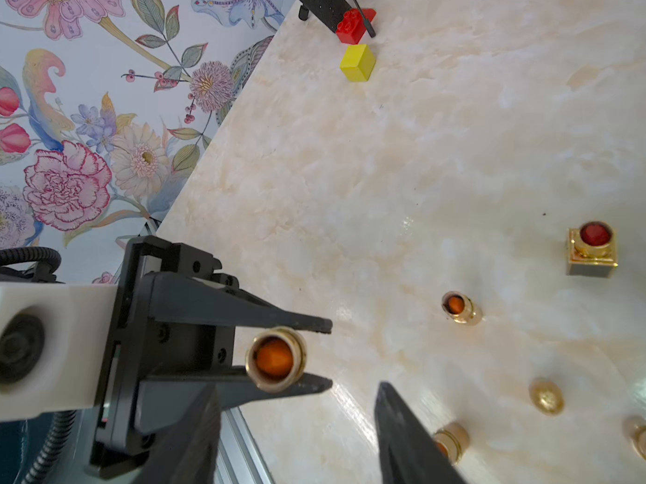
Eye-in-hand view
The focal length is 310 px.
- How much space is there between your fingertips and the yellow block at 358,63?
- around 14.9 in
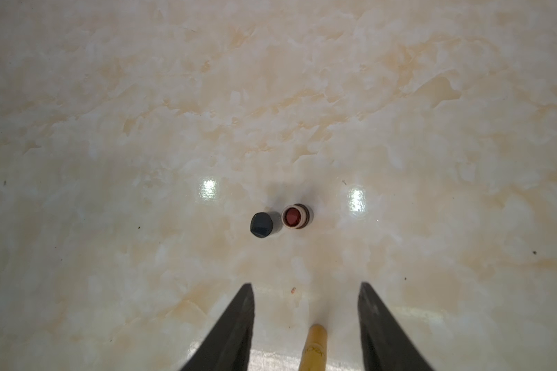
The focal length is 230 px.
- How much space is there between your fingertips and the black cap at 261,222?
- around 4.3 in
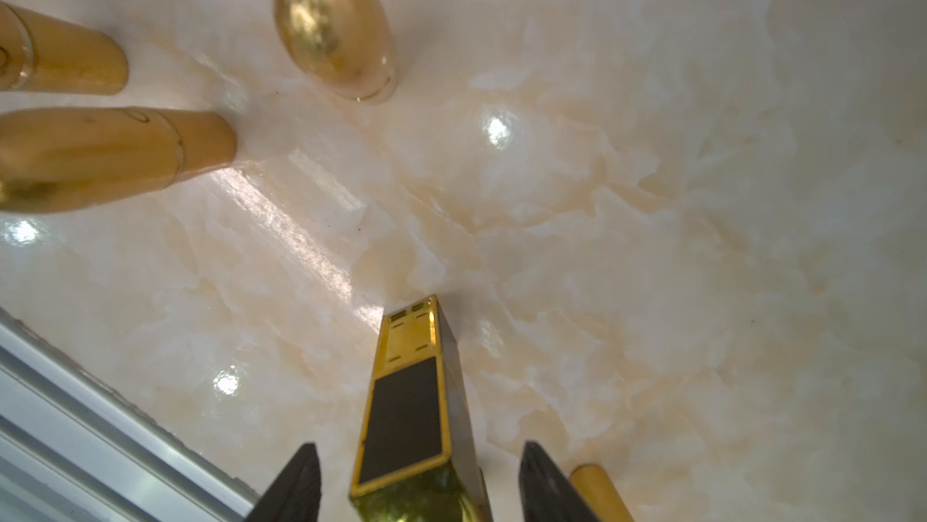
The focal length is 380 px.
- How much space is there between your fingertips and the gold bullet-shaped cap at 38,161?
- around 3.9 in
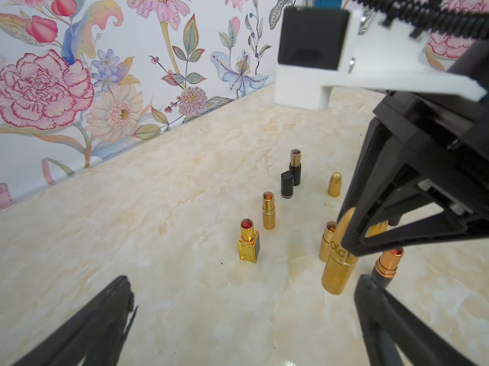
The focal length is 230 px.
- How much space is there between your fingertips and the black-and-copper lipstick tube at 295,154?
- around 12.3 in
